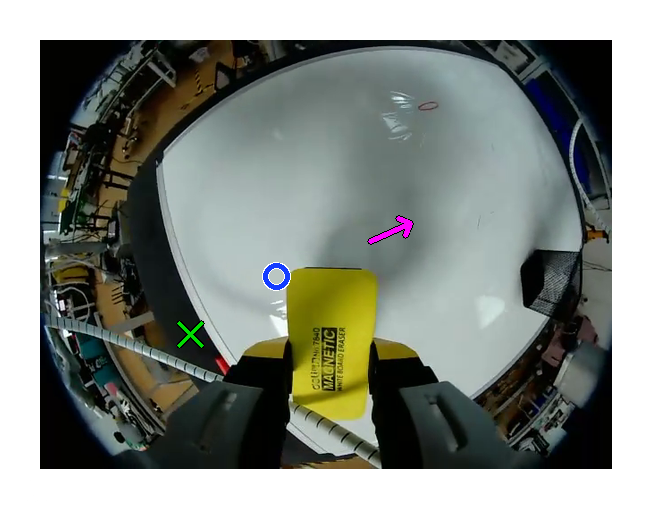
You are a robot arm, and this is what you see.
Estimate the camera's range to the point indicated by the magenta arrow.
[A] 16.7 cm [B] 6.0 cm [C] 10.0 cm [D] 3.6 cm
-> A
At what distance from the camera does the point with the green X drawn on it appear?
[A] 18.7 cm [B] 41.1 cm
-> A
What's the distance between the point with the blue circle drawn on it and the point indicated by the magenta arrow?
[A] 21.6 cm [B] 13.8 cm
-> B
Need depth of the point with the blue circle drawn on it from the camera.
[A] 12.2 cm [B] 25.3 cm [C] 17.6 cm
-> C
